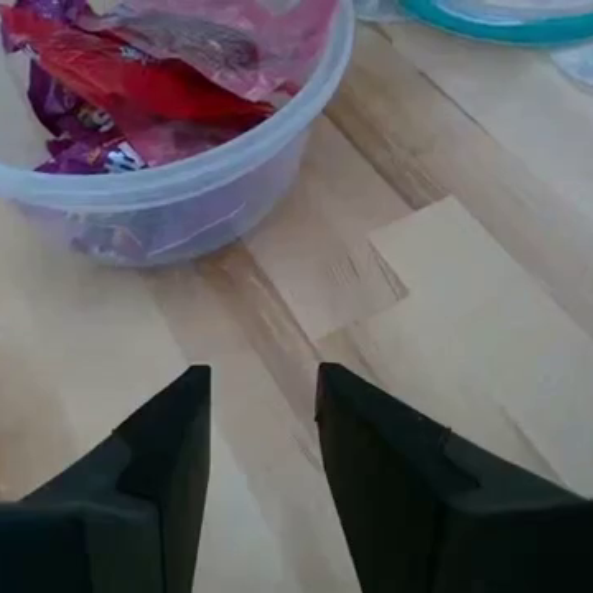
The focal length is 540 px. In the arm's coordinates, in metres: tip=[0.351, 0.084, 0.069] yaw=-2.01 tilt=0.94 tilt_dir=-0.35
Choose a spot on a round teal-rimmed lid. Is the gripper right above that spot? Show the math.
Round teal-rimmed lid: at (559, 30)
Going straight down, the gripper lands at: (278, 484)
Offset right in the picture: about 0.151 m
Offset up in the picture: about 0.212 m
Picture right, in the arm's axes = (cos(yaw), sin(yaw)) = (cos(-2.01), sin(-2.01)) = (-0.425, -0.905)
Picture up, in the arm's axes = (-sin(yaw), cos(yaw)) = (0.905, -0.425)
Move = offset right * picture right + offset up * picture up = 0.151 * (-0.425, -0.905) + 0.212 * (0.905, -0.425) = (0.128, -0.227) m
Goal = tip + move = (0.351, 0.084) + (0.128, -0.227) = (0.479, -0.143) m
Distance to move = sqrt(0.128^2 + (-0.227)^2) = 0.261 m
Lined up (within 0.02 m)? 0.261 >= 0.02, so no
